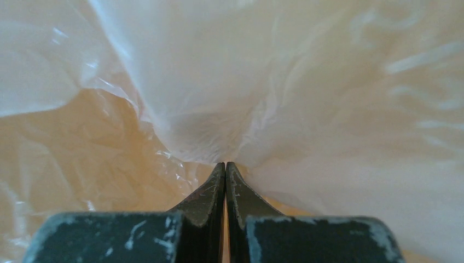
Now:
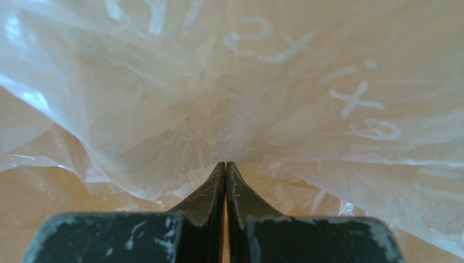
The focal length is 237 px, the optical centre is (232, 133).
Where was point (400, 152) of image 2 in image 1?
out of view
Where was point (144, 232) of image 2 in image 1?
on the gripper
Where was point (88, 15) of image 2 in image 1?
out of view
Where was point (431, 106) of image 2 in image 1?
out of view
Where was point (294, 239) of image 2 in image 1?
on the gripper
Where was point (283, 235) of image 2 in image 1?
on the gripper
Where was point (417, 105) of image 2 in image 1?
out of view
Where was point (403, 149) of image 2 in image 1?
out of view
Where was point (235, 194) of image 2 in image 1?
on the gripper
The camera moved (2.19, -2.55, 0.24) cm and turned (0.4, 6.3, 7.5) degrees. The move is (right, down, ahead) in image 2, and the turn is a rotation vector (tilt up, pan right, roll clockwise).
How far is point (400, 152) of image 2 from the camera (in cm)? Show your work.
In image 1: out of view, so can't triangulate
Depth ≈ 16.3 cm
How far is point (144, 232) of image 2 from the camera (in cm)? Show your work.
In image 1: it moves with the camera, so can't triangulate
Depth ≈ 3.2 cm
